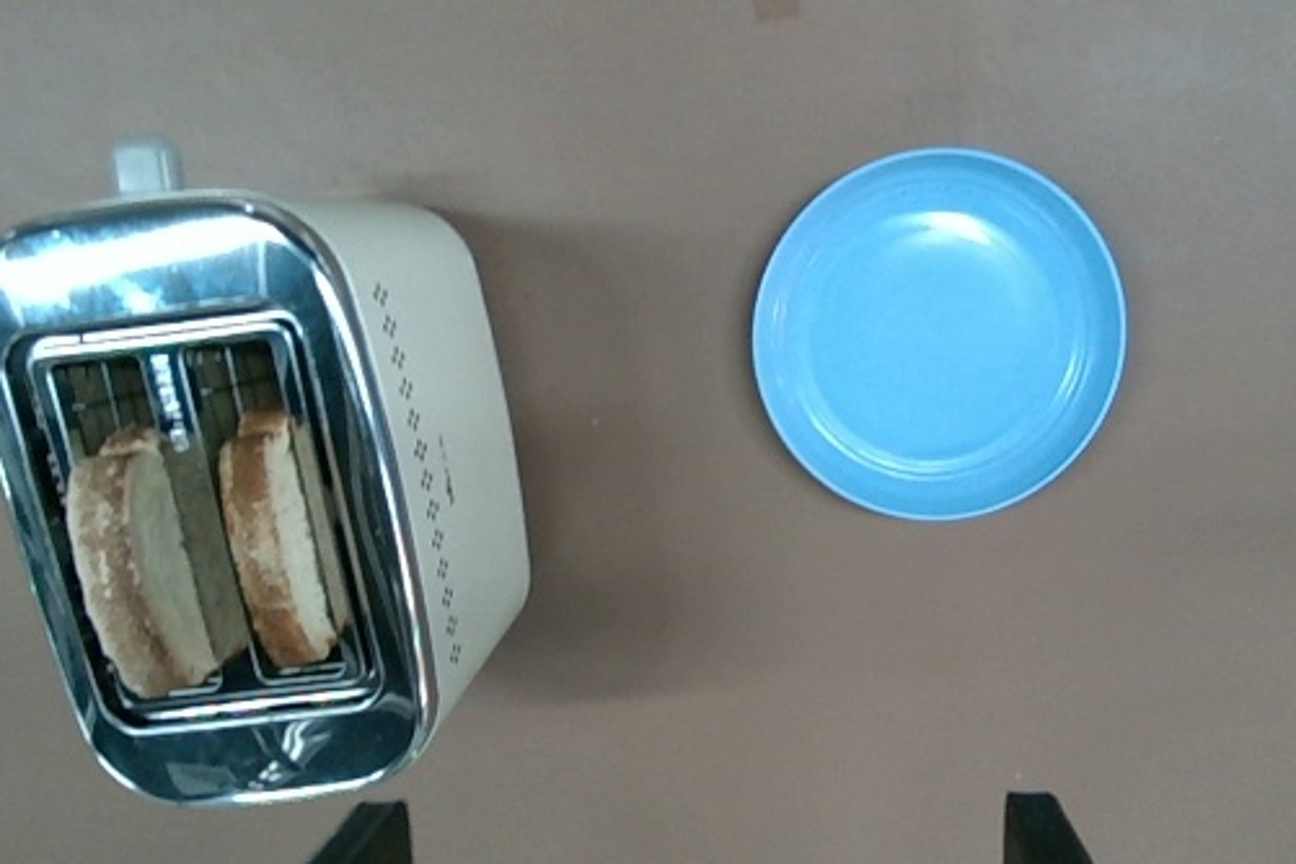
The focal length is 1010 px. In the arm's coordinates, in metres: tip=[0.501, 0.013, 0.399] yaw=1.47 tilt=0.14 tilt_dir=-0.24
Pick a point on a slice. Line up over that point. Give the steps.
Slice: pixel (135, 572)
Where the gripper would land: (774, 392)
Gap right in the picture ≈ -0.226 m
Gap up in the picture ≈ -0.026 m
Picture right, in the arm's axes = (cos(yaw), sin(yaw)) = (cos(1.47), sin(1.47)) = (0.101, 0.995)
Picture up, in the arm's axes = (-sin(yaw), cos(yaw)) = (-0.995, 0.101)
Move = gap right * picture right + gap up * picture up = -0.226 * (0.101, 0.995) + (-0.026) * (-0.995, 0.101) = (0.003, -0.227) m
New position = tip + move = (0.501, 0.013) + (0.003, -0.227) = (0.504, -0.214) m
Length of the move = sqrt(0.003^2 + (-0.227)^2) = 0.227 m
Lined up to begin with (within 0.02 m)? 0.227 >= 0.02, so no
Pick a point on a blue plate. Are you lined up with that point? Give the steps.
Blue plate: pixel (940, 314)
Where the gripper would land: (774, 392)
Gap right in the picture ≈ 0.090 m
Gap up in the picture ≈ 0.040 m
Picture right, in the arm's axes = (cos(yaw), sin(yaw)) = (cos(1.47), sin(1.47)) = (0.101, 0.995)
Picture up, in the arm's axes = (-sin(yaw), cos(yaw)) = (-0.995, 0.101)
Move = gap right * picture right + gap up * picture up = 0.090 * (0.101, 0.995) + 0.040 * (-0.995, 0.101) = (-0.031, 0.094) m
New position = tip + move = (0.501, 0.013) + (-0.031, 0.094) = (0.470, 0.107) m
Length of the move = sqrt((-0.031)^2 + 0.094^2) = 0.099 m
Lined up (within 0.02 m)? 0.099 >= 0.02, so no
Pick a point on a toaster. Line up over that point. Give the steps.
Toaster: pixel (169, 311)
Where the gripper would land: (774, 392)
Gap right in the picture ≈ -0.224 m
Gap up in the picture ≈ 0.064 m
Picture right, in the arm's axes = (cos(yaw), sin(yaw)) = (cos(1.47), sin(1.47)) = (0.101, 0.995)
Picture up, in the arm's axes = (-sin(yaw), cos(yaw)) = (-0.995, 0.101)
Move = gap right * picture right + gap up * picture up = -0.224 * (0.101, 0.995) + 0.064 * (-0.995, 0.101) = (-0.086, -0.216) m
New position = tip + move = (0.501, 0.013) + (-0.086, -0.216) = (0.415, -0.203) m
Length of the move = sqrt((-0.086)^2 + (-0.216)^2) = 0.232 m
Lined up to begin with (within 0.02 m)? 0.232 >= 0.02, so no
